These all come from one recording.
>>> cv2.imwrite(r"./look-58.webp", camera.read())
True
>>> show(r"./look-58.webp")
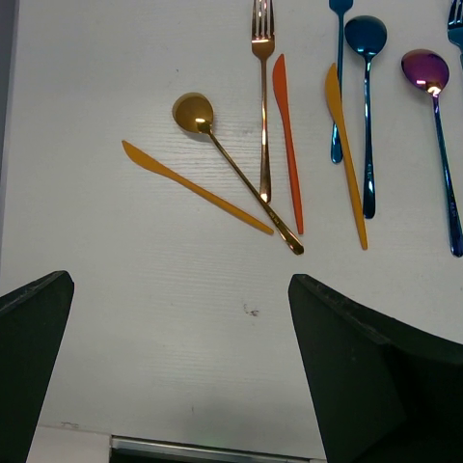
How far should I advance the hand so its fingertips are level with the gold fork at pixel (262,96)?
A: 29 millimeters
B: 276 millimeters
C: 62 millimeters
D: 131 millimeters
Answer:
B
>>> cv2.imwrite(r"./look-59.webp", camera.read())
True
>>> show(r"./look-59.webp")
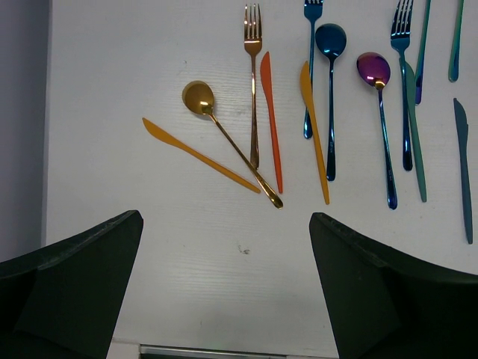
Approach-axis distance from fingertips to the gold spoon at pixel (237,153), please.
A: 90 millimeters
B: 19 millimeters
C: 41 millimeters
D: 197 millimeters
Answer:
D
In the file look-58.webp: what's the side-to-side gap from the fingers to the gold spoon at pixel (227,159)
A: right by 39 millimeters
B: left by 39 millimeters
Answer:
A
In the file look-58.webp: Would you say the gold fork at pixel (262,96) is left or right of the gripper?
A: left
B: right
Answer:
B
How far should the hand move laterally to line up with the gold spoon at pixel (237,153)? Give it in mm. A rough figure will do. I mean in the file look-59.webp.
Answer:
Right by 7 millimeters.
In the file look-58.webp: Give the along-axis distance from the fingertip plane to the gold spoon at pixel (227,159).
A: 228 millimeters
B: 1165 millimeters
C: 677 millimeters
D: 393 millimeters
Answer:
A
